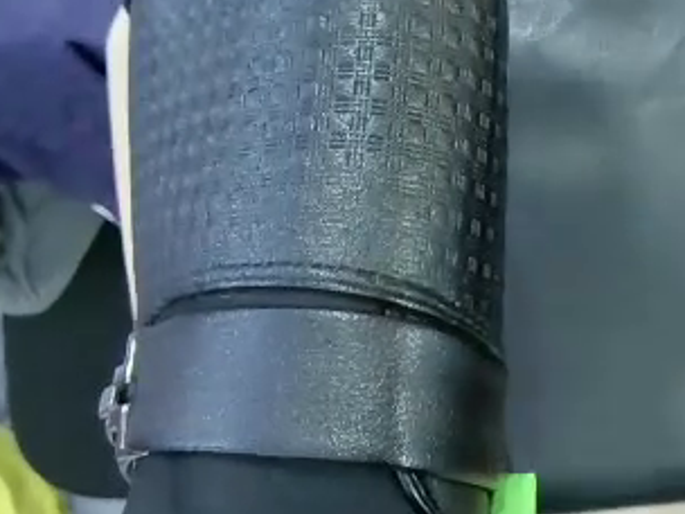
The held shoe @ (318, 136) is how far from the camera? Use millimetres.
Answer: 118 millimetres
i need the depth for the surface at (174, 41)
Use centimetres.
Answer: 12.8 centimetres
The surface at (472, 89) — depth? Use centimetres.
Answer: 12.6 centimetres
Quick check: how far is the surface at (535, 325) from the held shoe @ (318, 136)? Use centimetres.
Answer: 16.9 centimetres
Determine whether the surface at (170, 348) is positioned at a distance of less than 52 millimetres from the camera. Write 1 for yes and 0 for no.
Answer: 0
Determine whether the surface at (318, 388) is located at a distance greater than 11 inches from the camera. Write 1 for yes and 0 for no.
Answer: 0
